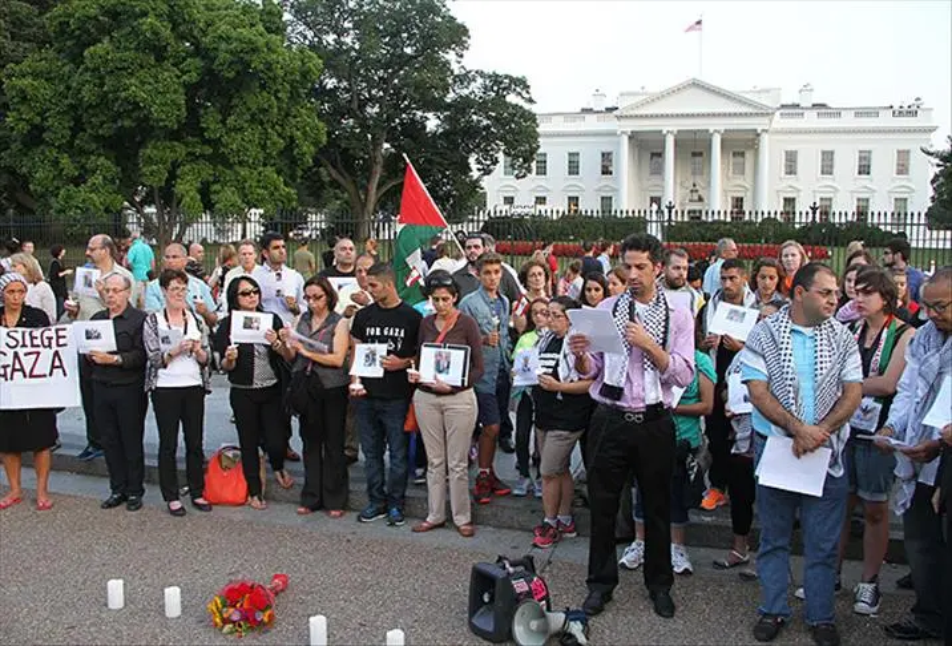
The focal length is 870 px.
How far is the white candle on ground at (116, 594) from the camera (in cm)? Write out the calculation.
Edges: (115, 578), (115, 610)
True span ≈ 19.6 cm
Apparent span = 610 - 578 = 32 px
Depth = focal length * true span / apparent span = 870 * 19.6 / 32 = 532.9 cm
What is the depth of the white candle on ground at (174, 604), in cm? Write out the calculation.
Edges: (172, 586), (172, 618)
True span ≈ 19.8 cm
Apparent span = 618 - 586 = 32 px
Depth = focal length * true span / apparent span = 870 * 19.8 / 32 = 538.3 cm
